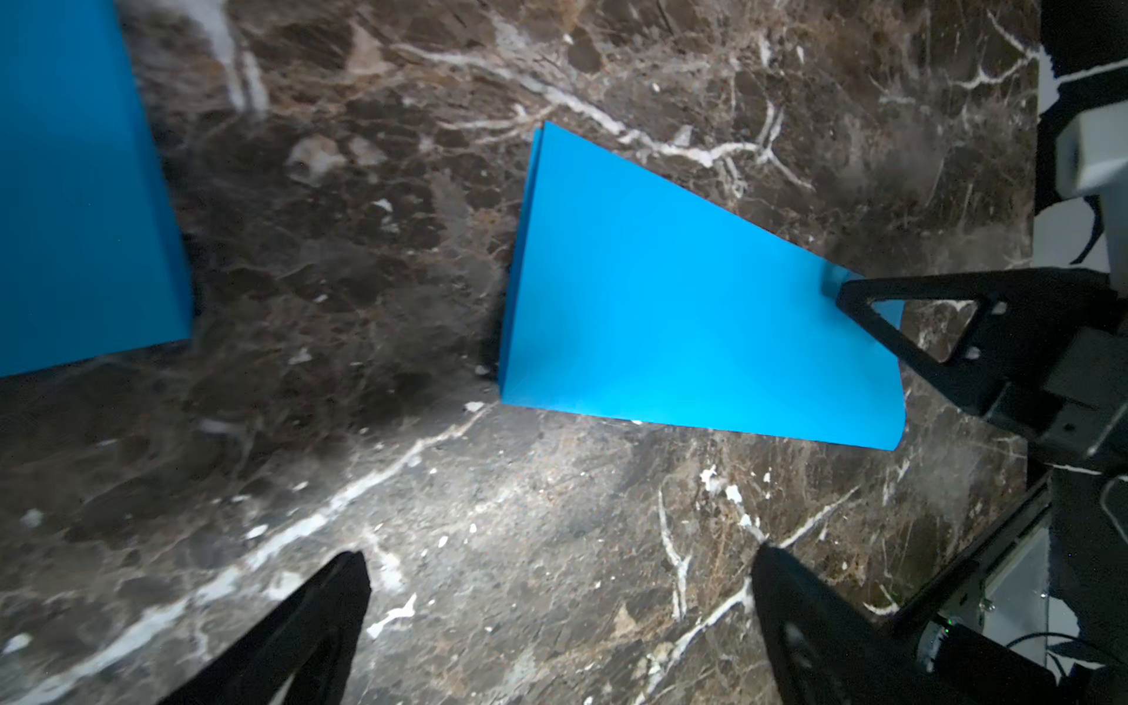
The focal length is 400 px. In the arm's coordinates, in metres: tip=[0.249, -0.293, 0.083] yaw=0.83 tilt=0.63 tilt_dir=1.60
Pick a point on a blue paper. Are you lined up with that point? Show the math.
Blue paper: pixel (675, 319)
Where the gripper would land, going straight down: (474, 473)
Gap right in the image ≈ 0.099 m
Gap up in the image ≈ 0.056 m
Image right, in the arm's axes = (cos(yaw), sin(yaw)) = (cos(0.83), sin(0.83)) = (0.675, 0.738)
Image up, in the arm's axes = (-sin(yaw), cos(yaw)) = (-0.738, 0.675)
Move = gap right · image right + gap up · image up = 0.099 · (0.675, 0.738) + 0.056 · (-0.738, 0.675) = (0.025, 0.111) m
Goal = tip + move = (0.249, -0.293) + (0.025, 0.111) = (0.274, -0.182) m
Length of the move = √(0.025² + 0.111²) = 0.114 m
Lined up (within 0.02 m)? 0.114 ≥ 0.02, so no
